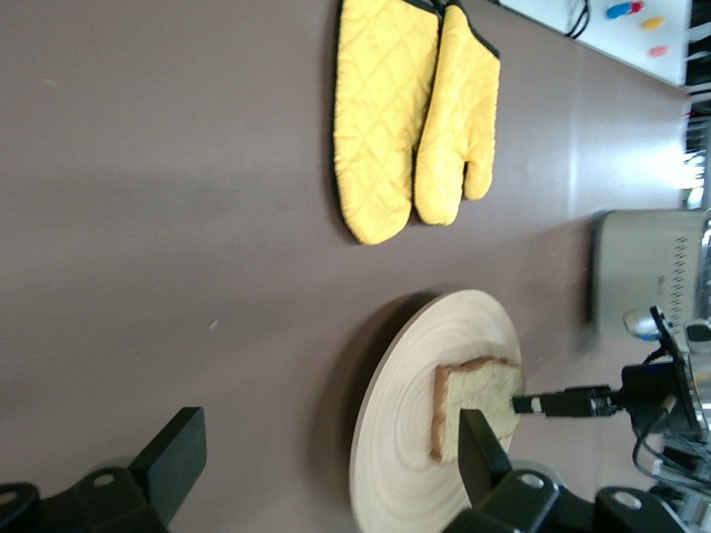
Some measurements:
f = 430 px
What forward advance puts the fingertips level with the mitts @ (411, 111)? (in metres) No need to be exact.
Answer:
Roughly 0.28 m ahead of the tips.
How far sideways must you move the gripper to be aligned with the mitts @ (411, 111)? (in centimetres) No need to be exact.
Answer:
About 6 cm to the right.
